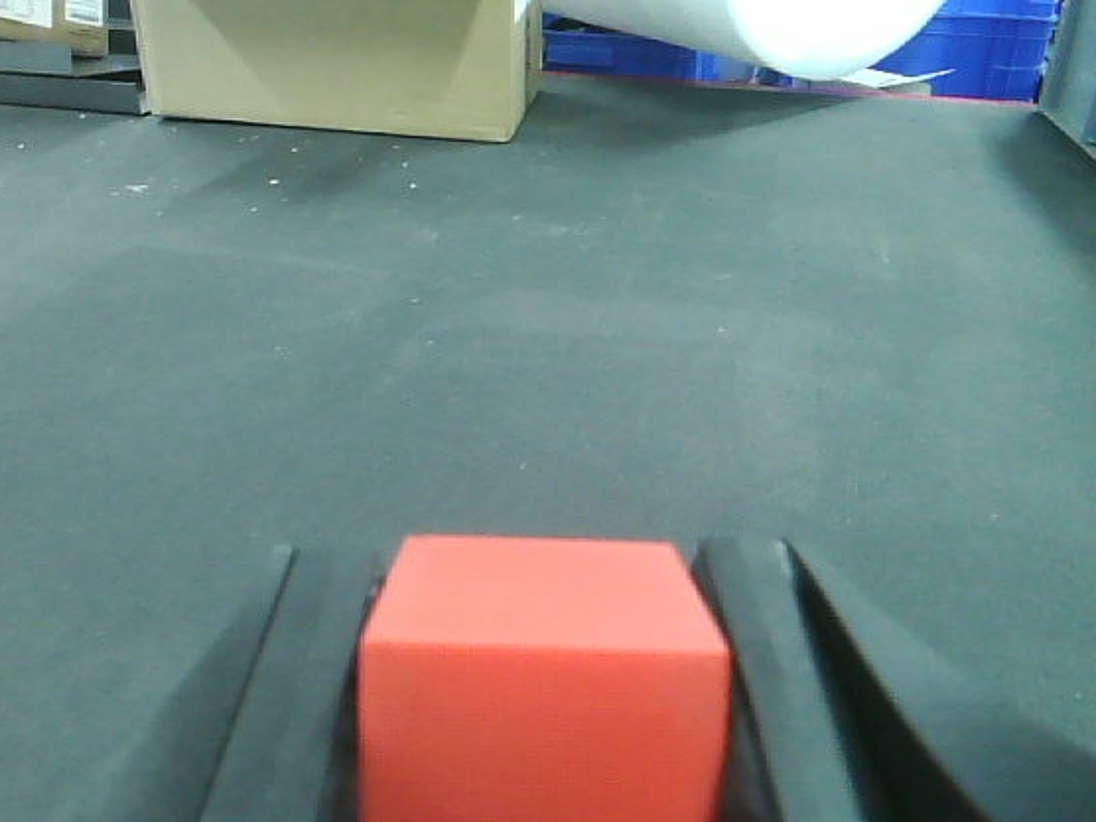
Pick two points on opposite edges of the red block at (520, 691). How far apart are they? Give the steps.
Real span ≈ 3.3 cm
Opposite edges: (359, 691), (730, 691)
Apparent span = 730 - 359 = 371 px
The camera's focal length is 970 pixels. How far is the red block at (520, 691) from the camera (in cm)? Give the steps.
Distance from the camera = focal length × real span / apparent span = 970 × 3.3 / 371 = 8.6 cm
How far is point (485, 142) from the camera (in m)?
1.109
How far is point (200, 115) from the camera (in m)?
1.157
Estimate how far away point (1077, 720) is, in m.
0.411
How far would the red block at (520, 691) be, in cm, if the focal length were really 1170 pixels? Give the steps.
Distance from the camera = focal length × real span / apparent span = 1170 × 3.3 / 371 = 10.4 cm
